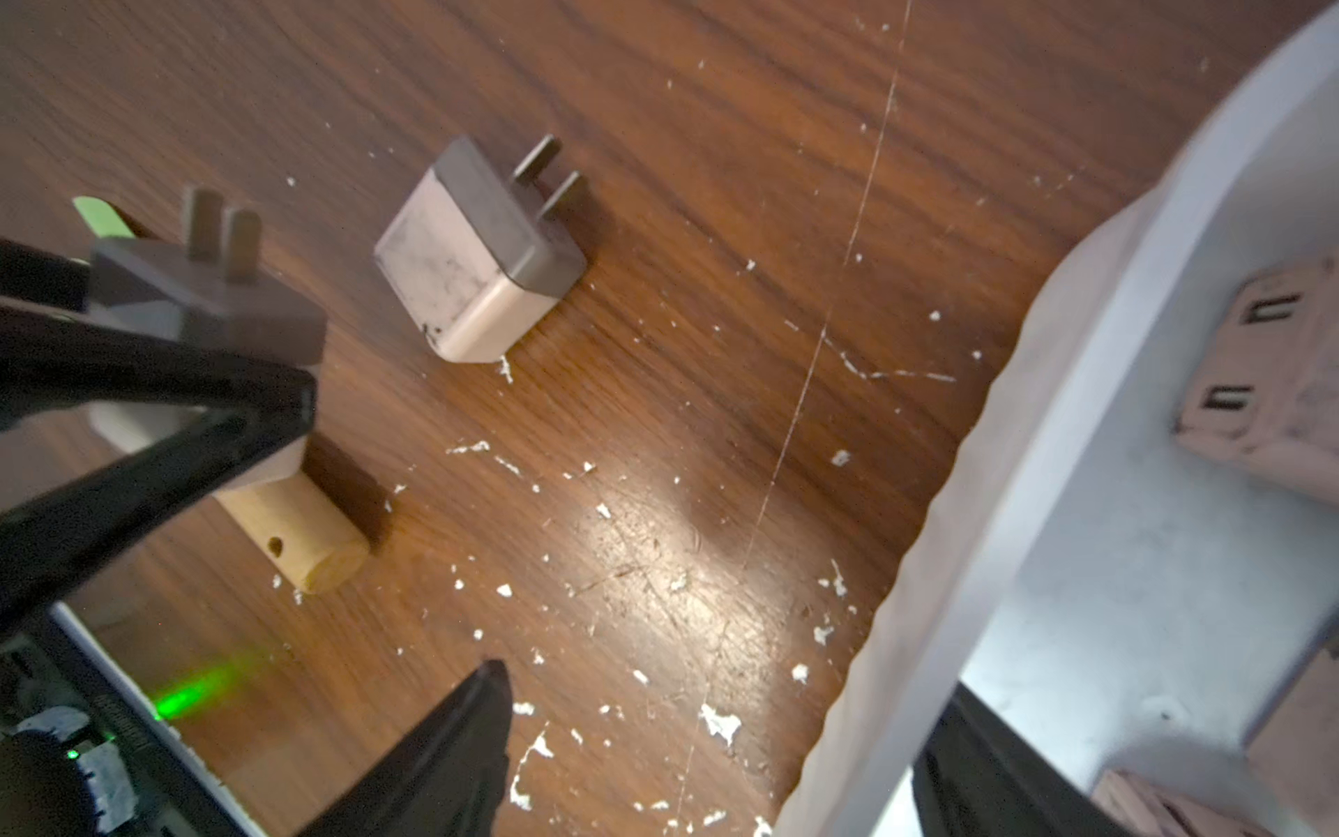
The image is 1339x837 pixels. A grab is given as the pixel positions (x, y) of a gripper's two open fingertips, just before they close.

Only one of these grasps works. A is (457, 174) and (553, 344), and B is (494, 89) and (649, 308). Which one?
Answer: A

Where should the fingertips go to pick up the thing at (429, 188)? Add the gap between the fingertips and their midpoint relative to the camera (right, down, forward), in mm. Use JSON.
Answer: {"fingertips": [[430, 146], [587, 368]], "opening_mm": 84, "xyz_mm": [-53, -47, 144]}

